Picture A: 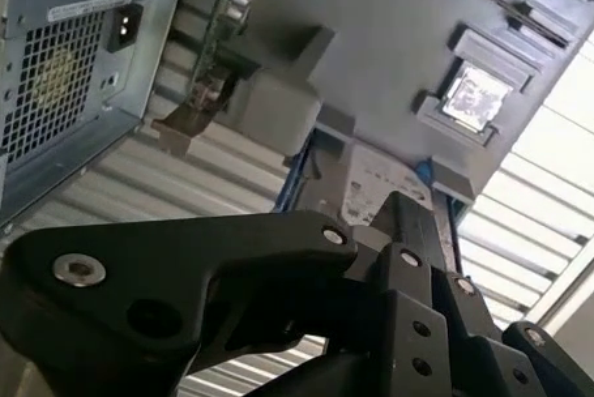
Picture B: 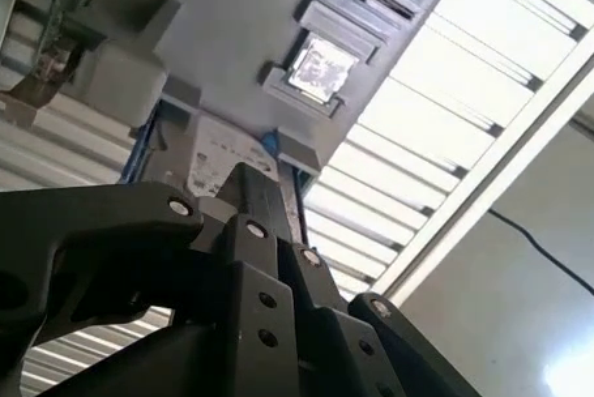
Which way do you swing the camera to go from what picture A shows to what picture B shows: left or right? right
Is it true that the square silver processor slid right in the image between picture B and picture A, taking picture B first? yes
